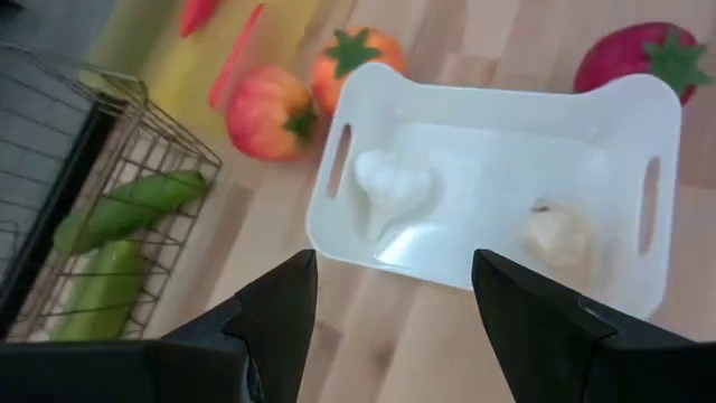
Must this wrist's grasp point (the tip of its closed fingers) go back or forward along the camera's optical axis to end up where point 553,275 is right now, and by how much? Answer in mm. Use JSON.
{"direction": "forward", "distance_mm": 133}

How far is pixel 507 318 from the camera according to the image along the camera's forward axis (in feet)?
0.279

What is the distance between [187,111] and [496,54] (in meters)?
0.326

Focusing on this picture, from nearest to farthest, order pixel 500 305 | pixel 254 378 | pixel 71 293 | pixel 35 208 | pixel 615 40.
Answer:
pixel 254 378
pixel 500 305
pixel 615 40
pixel 71 293
pixel 35 208

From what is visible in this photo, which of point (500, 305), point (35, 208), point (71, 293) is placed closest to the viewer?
point (500, 305)

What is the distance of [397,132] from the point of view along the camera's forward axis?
0.314m

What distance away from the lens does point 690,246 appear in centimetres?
24.0

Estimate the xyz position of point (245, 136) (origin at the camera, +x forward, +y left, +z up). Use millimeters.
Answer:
(292, 93, 56)

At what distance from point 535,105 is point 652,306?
140 millimetres

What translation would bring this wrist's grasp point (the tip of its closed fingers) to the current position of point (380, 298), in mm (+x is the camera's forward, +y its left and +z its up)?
(182, -6, -56)

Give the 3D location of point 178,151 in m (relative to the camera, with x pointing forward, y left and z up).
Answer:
(0.392, 0.199, 0.058)

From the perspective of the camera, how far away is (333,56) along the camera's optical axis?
285mm

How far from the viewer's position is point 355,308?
295 mm

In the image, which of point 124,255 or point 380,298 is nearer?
point 380,298

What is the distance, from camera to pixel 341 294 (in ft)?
0.990

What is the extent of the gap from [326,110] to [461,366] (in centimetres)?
22.6

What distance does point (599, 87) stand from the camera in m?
0.234

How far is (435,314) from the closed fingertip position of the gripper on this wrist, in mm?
185

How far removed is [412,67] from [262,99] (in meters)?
0.142

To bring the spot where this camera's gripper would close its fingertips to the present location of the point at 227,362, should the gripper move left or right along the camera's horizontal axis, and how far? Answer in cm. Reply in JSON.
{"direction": "left", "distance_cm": 2.9}

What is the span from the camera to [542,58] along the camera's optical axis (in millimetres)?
302

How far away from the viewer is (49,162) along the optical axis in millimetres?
409

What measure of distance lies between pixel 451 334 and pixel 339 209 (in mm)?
125

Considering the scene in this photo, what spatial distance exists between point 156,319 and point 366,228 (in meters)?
0.227

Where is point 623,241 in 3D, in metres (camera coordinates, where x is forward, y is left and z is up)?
(0.221, -0.162, -0.022)

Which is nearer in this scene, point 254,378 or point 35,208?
point 254,378
